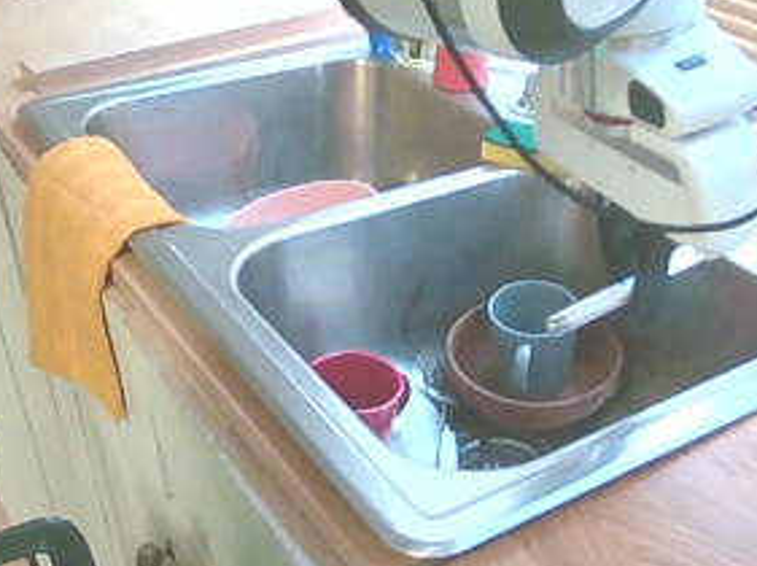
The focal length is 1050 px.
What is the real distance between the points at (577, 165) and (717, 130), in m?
0.152
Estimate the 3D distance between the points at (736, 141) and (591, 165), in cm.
13.6
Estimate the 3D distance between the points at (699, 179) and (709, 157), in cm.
2.5
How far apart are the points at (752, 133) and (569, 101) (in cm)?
14.8
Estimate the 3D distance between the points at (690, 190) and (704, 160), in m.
0.035
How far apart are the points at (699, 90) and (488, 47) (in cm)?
12.0
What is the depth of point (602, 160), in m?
0.687
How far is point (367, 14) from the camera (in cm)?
59.8
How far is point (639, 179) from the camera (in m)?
0.655
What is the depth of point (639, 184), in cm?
65.7
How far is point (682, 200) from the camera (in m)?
0.623
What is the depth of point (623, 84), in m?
0.597
